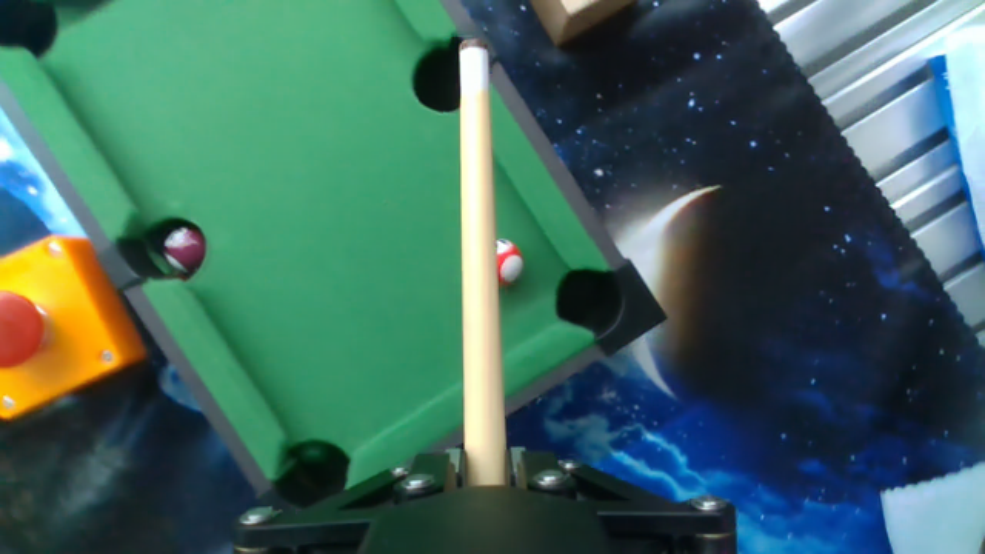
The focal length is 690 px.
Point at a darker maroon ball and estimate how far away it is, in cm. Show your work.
Location: (186, 239)
Edges: (184, 226), (184, 274)
Size in pixels = 274 − 226 = 48 px
True size ≈ 2.6 cm
Distance from the camera = focal length × true size ÷ size in pixels = 690 × 2.6 ÷ 48 = 37.4 cm
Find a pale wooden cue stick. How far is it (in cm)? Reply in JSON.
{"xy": [484, 394], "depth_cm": 16.8}
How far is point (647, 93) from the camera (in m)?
0.43
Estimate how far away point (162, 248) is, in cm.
38.1
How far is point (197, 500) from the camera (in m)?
0.43
